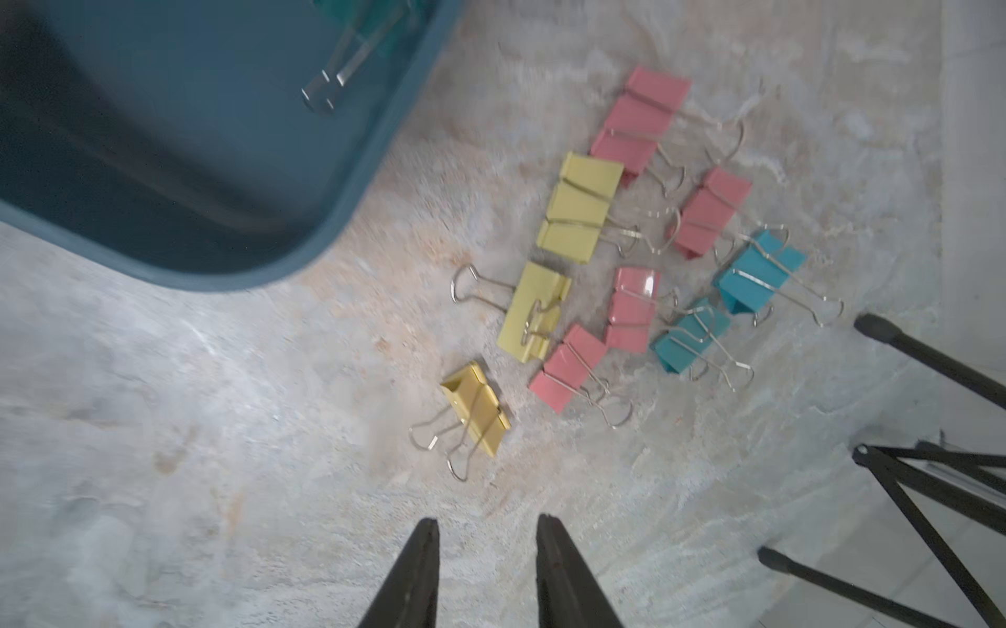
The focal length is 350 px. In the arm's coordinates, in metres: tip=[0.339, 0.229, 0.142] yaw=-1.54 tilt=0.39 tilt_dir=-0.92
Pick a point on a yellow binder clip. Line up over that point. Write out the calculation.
Yellow binder clip: pixel (532, 312)
Where the gripper would land: (423, 372)
Gap right in the image ≈ 0.060 m
Gap up in the image ≈ 0.035 m
Image right, in the arm's axes = (cos(yaw), sin(yaw)) = (cos(-1.54), sin(-1.54)) = (0.031, -1.000)
Image up, in the arm's axes = (-sin(yaw), cos(yaw)) = (1.000, 0.031)
Move = gap right * image right + gap up * image up = 0.060 * (0.031, -1.000) + 0.035 * (1.000, 0.031) = (0.037, -0.059) m
Target = tip + move = (0.339, 0.229) + (0.037, -0.059) = (0.376, 0.170) m
Length of the move = sqrt(0.037^2 + (-0.059)^2) = 0.070 m
Lined up to begin with (within 0.02 m)? 0.070 >= 0.02, so no
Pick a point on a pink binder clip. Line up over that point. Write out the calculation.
Pink binder clip: pixel (637, 282)
Where the gripper would land: (423, 372)
Gap right in the image ≈ 0.134 m
Gap up in the image ≈ 0.049 m
Image right, in the arm's axes = (cos(yaw), sin(yaw)) = (cos(-1.54), sin(-1.54)) = (0.031, -1.000)
Image up, in the arm's axes = (-sin(yaw), cos(yaw)) = (1.000, 0.031)
Move = gap right * image right + gap up * image up = 0.134 * (0.031, -1.000) + 0.049 * (1.000, 0.031) = (0.053, -0.132) m
Target = tip + move = (0.339, 0.229) + (0.053, -0.132) = (0.392, 0.097) m
Length of the move = sqrt(0.053^2 + (-0.132)^2) = 0.142 m
Lined up to begin with (within 0.02 m)? 0.142 >= 0.02, so no
